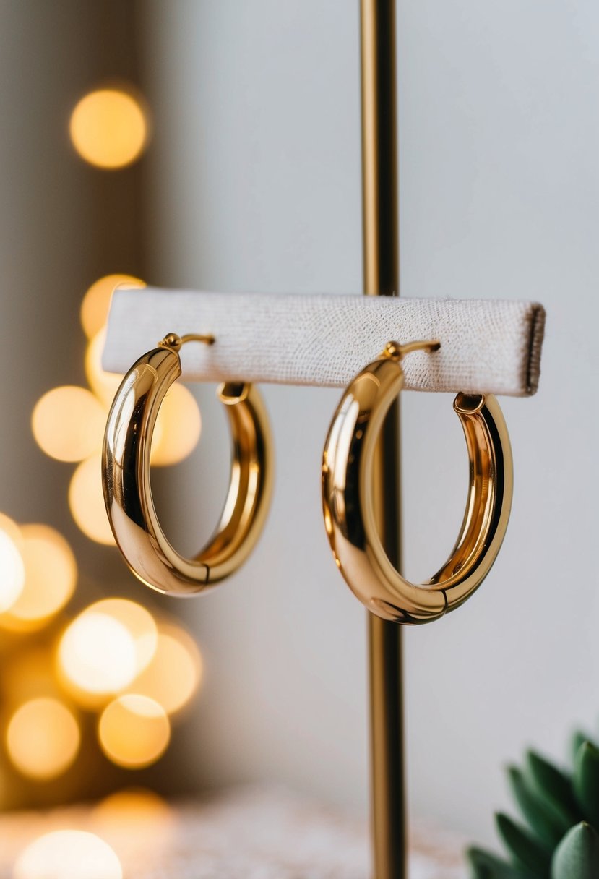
**How long is the gold hoop earring at column 362, row 508?
A: 34 mm B: 11 mm C: 19 mm**
A

**When you look at this picture and think about how far things are from the camera, which would you say is nearer, the earring clasp at column 181, row 340 or the gold hoop earring at column 362, row 508?
A: the earring clasp B: the gold hoop earring**
B

**I'd like to know the distance between the gold hoop earring at column 362, row 508 and the earring clasp at column 181, row 340.
A: 40 mm B: 22 mm**
A

